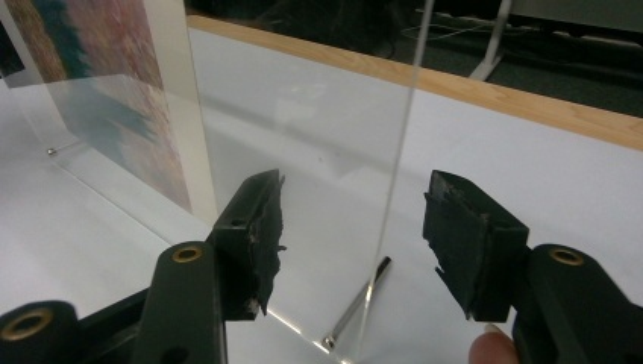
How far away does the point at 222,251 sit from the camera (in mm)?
73

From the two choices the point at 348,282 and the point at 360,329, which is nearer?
the point at 360,329

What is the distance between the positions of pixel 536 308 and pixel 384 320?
0.138 metres

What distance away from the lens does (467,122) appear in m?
0.314

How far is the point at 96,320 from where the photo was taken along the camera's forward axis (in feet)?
0.199

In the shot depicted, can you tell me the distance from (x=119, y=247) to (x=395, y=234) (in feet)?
0.660

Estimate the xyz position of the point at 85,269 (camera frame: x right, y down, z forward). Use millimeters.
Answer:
(-165, 62, 230)

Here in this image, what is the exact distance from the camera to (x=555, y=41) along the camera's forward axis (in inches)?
64.98

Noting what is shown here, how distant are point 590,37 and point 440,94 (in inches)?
70.88

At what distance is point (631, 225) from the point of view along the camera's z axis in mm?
225

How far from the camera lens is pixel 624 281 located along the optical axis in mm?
199

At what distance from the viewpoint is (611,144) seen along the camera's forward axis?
28.0cm

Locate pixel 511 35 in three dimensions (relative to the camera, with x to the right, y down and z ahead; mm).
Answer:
(1004, -768, 1721)

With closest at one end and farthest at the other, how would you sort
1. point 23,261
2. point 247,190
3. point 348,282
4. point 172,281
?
point 172,281 → point 247,190 → point 348,282 → point 23,261

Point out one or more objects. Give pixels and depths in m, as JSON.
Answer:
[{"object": "small metal pin", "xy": [348, 317], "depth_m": 0.194}]

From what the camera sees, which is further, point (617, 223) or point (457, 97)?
point (457, 97)

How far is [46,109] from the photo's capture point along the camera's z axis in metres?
0.384

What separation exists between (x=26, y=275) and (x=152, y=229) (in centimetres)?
8.6
